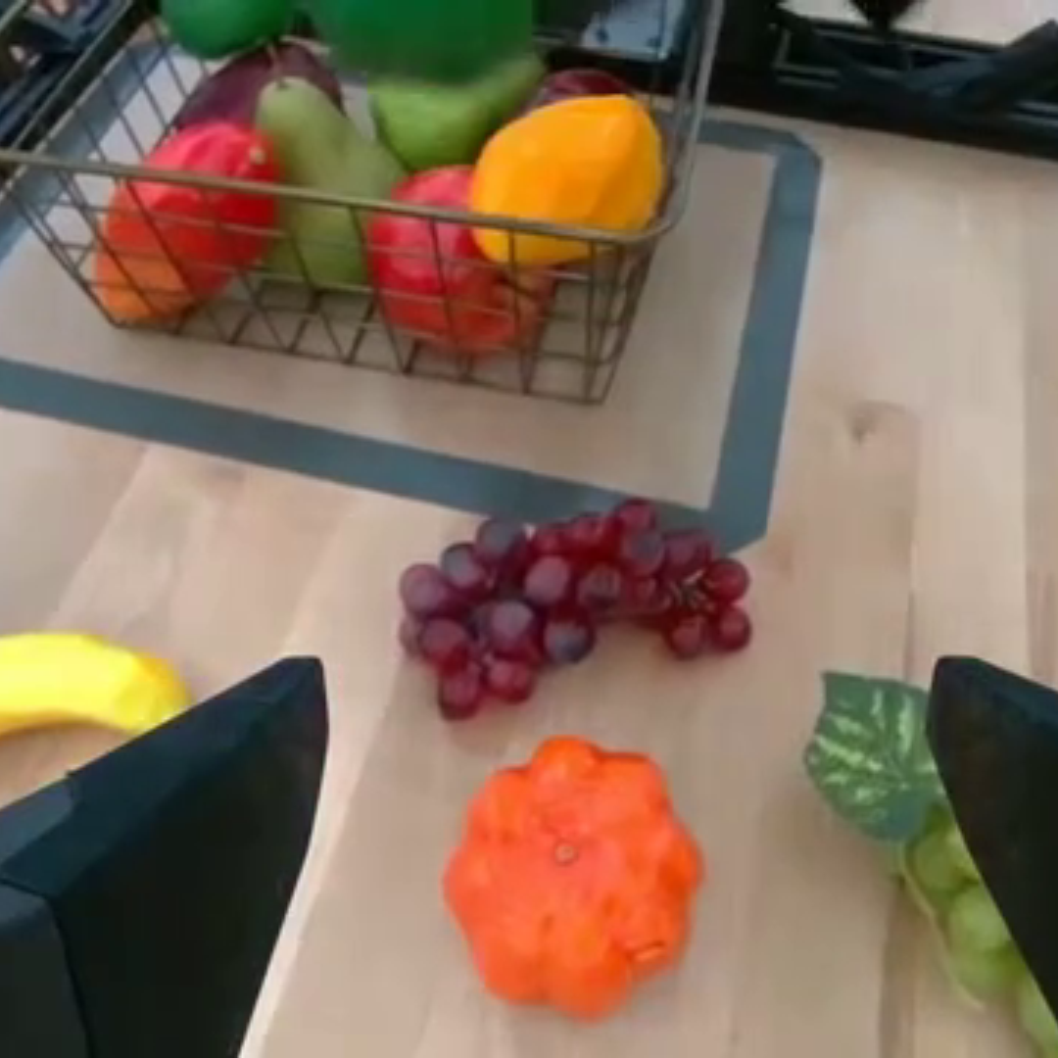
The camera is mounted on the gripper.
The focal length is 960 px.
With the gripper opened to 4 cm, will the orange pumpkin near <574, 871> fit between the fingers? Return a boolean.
false
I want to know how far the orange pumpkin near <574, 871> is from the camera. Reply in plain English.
About 26.9 cm from the camera.
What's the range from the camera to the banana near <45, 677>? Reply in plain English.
Roughly 32.6 cm.
